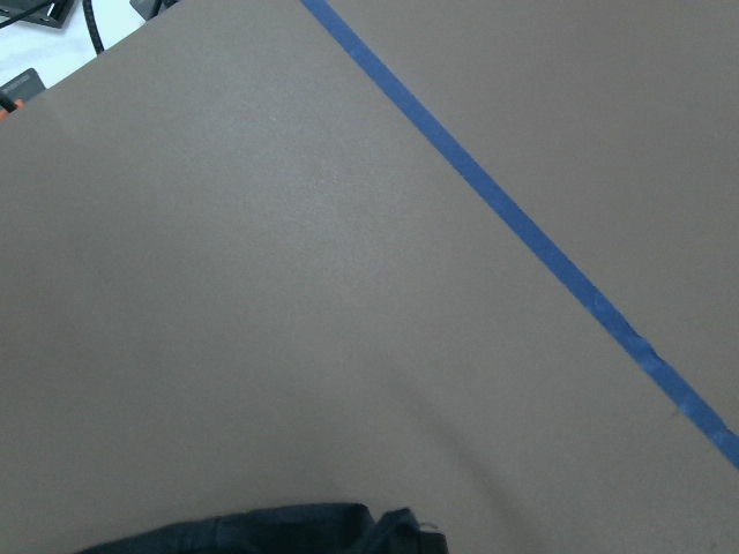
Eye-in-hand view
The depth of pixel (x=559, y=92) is 26 cm.
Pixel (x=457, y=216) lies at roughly 25 cm from the camera.
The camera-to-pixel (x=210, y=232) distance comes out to 25 cm.
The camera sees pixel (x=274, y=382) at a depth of 23 cm.
